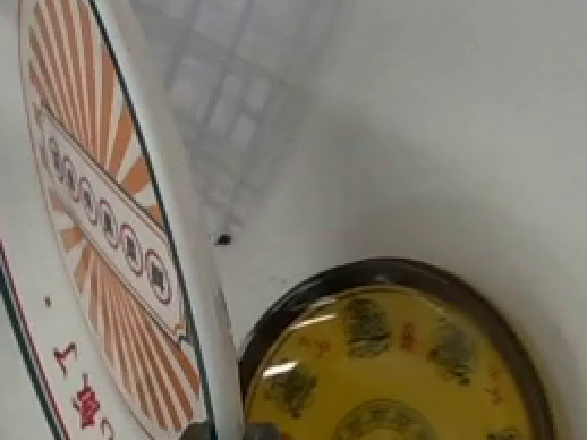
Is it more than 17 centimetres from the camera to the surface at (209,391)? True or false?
False

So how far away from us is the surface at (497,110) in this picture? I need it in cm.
~31.7 centimetres

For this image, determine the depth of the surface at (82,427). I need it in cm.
~24.4 centimetres

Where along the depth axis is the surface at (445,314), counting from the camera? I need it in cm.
~30.1 centimetres

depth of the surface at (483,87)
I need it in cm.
~32.2 centimetres

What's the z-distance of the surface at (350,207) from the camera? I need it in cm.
~35.9 centimetres

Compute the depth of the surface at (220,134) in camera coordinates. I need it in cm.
~42.4 centimetres

